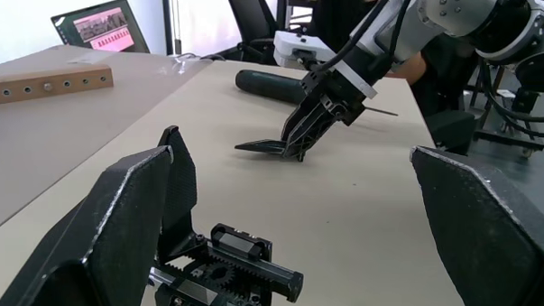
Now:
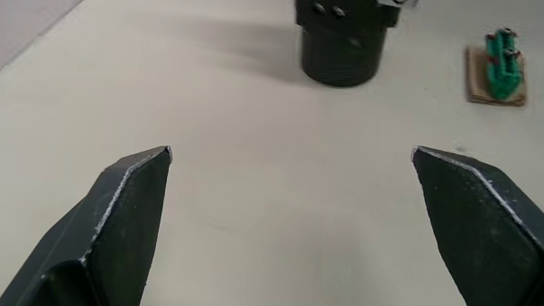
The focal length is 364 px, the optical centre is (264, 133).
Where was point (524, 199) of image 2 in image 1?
on the gripper
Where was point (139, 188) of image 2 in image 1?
on the gripper
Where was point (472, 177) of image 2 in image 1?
on the gripper
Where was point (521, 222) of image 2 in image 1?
on the gripper
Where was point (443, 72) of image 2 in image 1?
out of view
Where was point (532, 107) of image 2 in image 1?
out of view
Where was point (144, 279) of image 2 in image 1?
on the gripper
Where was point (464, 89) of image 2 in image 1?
out of view
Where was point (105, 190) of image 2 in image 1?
on the gripper
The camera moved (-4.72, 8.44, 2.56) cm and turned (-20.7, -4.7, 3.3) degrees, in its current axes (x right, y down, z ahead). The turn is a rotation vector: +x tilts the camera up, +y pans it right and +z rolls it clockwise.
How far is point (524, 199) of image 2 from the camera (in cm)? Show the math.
Match in image 1: it moves with the camera, so can't triangulate
Depth ≈ 6.7 cm
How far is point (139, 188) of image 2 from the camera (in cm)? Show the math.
Match in image 1: it moves with the camera, so can't triangulate
Depth ≈ 7.7 cm
